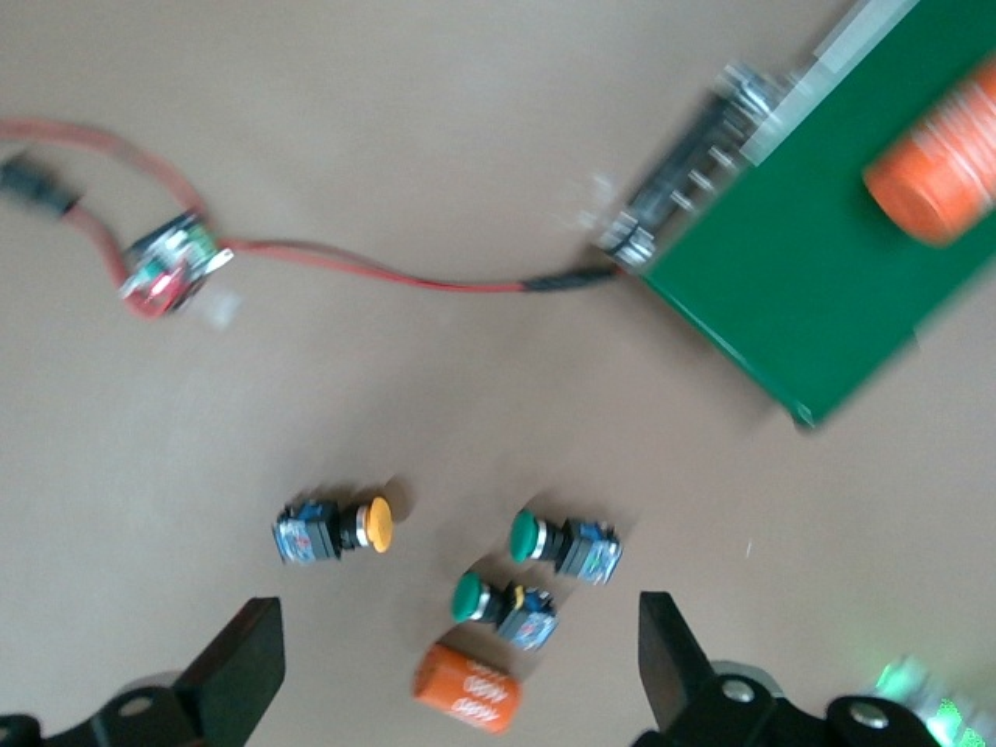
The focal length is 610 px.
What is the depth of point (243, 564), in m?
0.465
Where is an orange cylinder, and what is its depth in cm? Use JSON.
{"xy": [466, 691], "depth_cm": 47.7}
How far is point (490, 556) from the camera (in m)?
0.474
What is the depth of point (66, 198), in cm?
35.1
